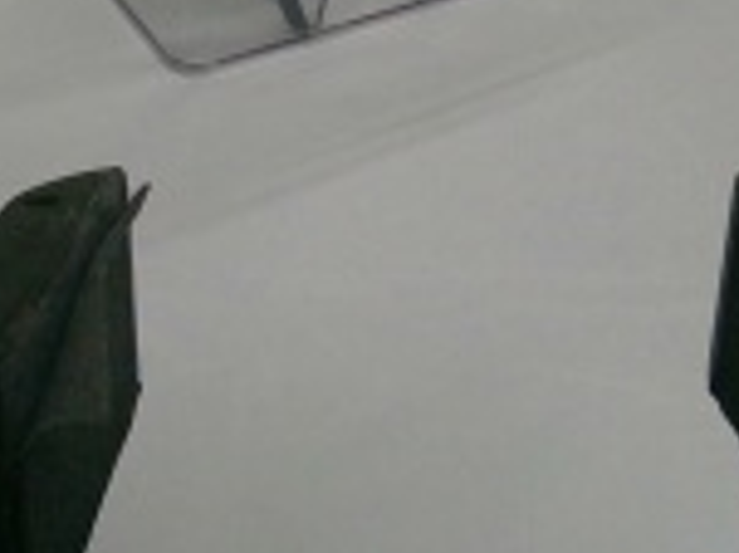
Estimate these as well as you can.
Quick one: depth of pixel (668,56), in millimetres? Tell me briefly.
The camera is separated from pixel (668,56) by 326 mm.

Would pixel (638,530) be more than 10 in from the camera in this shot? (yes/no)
No

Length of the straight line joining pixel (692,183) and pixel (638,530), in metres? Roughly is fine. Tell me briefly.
Taking depth into account, pixel (692,183) and pixel (638,530) are 0.11 m apart.

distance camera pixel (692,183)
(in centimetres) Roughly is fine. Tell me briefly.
The estimated depth of pixel (692,183) from the camera is 29 cm.

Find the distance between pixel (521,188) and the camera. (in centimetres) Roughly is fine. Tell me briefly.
The camera is separated from pixel (521,188) by 27 cm.

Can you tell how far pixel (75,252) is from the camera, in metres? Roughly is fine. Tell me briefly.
Relative to the camera, pixel (75,252) sits at a depth of 0.08 m.

